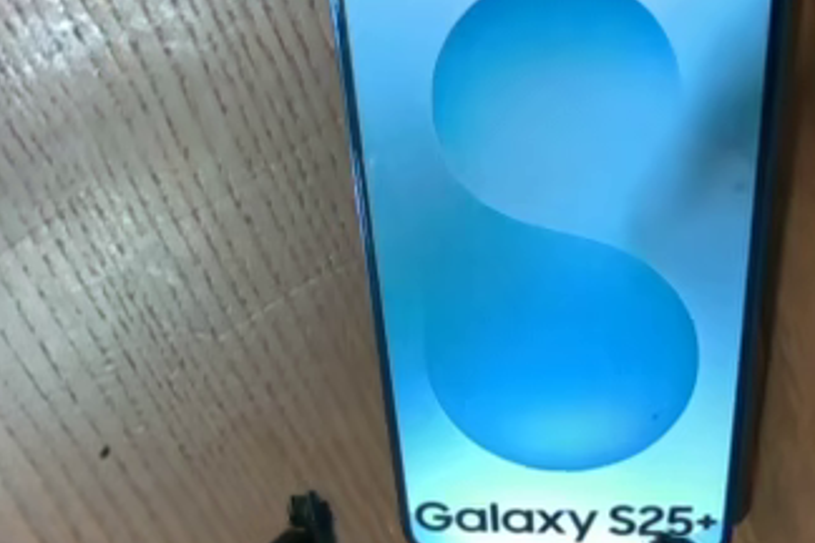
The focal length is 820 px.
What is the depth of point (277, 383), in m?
0.185
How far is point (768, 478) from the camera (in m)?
0.187
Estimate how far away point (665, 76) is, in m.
0.141
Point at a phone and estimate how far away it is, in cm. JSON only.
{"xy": [559, 214], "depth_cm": 15.4}
